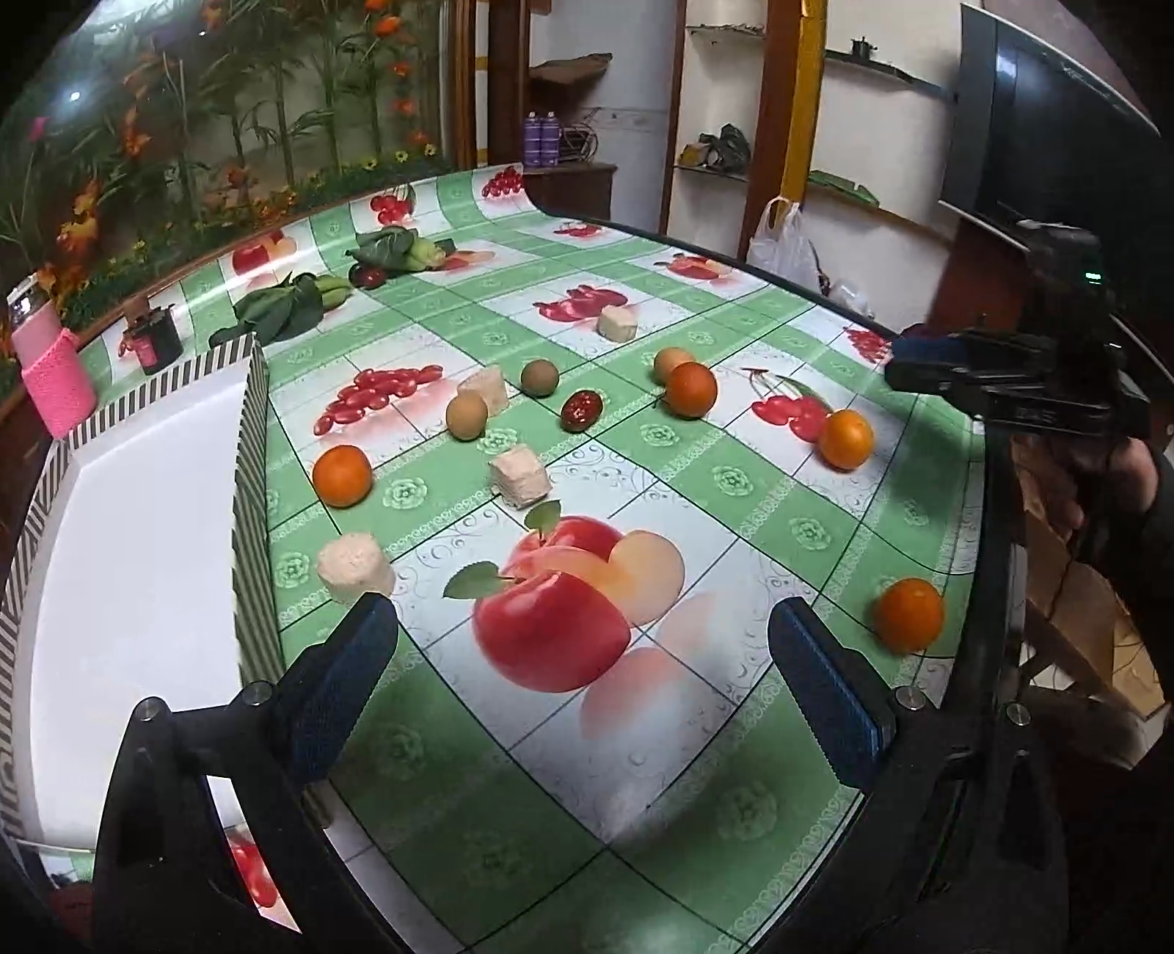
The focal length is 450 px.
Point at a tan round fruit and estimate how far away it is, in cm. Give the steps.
Pixel: (467, 415)
Edge pixels: (467, 391), (467, 440)
Apparent span = 440 - 391 = 49 px
Actual span ≈ 2.5 cm
Distance from the camera = focal length · actual span / apparent span = 450 · 2.5 / 49 = 23.0 cm
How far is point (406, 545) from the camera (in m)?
0.177
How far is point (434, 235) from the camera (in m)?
0.518
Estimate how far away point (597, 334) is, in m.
0.313
